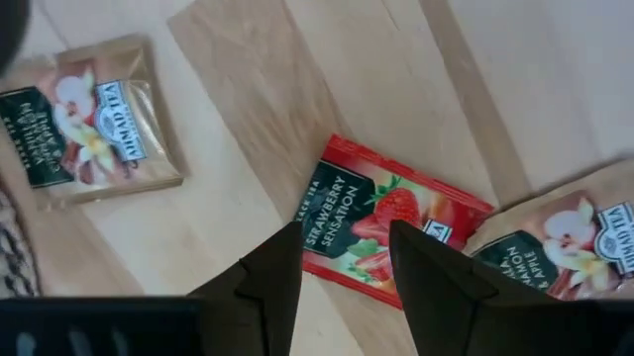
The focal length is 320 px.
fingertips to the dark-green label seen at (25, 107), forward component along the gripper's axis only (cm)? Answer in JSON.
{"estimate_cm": 4.4}
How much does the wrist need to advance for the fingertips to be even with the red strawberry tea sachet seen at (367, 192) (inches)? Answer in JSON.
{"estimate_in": 1.4}
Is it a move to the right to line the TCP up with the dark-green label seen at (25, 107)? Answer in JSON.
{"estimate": false}
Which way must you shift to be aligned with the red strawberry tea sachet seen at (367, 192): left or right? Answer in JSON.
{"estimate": "right"}
